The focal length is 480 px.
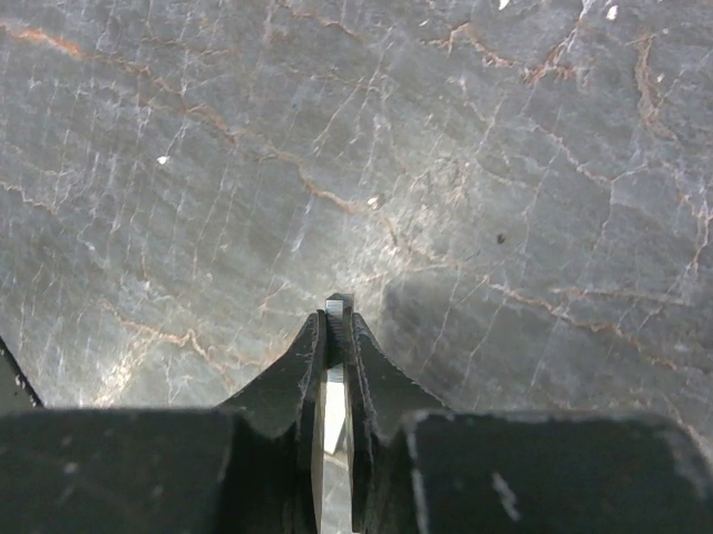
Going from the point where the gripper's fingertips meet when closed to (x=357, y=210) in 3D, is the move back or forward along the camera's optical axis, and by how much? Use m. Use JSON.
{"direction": "forward", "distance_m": 0.026}

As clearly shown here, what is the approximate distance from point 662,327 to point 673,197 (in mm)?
36

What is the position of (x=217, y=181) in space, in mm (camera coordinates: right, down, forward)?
(-59, -36, 202)

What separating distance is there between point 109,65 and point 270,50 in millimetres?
94

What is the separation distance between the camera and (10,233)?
0.877 ft

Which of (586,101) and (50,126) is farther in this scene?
(50,126)

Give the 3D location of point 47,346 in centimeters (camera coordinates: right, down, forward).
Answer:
(-17.0, 4.4, 25.7)

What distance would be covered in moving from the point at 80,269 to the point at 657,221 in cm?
25.0

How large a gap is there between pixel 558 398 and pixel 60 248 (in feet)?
0.81

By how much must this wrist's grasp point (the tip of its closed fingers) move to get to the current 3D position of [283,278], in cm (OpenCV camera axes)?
(-2.2, -1.3, 4.1)

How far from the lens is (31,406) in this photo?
26.4cm

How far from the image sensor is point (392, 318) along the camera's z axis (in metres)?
0.17

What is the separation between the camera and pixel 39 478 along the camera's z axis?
1.19 inches

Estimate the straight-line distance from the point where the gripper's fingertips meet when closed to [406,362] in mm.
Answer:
35

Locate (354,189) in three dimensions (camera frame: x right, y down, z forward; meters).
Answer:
(-0.001, -0.028, 0.175)

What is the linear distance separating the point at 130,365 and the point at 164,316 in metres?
0.04

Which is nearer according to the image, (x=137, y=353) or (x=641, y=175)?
(x=641, y=175)

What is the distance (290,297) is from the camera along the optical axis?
0.19m

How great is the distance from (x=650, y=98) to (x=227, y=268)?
0.16 meters

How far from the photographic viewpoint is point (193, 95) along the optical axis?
0.673 ft

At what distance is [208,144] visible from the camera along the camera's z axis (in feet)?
0.67

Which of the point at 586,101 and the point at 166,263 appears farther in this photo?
the point at 166,263

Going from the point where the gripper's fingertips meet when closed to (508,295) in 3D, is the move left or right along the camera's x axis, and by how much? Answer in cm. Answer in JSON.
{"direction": "right", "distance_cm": 5.5}

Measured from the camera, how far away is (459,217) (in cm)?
16.0

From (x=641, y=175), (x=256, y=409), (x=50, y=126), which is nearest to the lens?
(x=256, y=409)

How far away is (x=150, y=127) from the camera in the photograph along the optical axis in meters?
0.22

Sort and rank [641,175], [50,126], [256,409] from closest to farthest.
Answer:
[256,409]
[641,175]
[50,126]
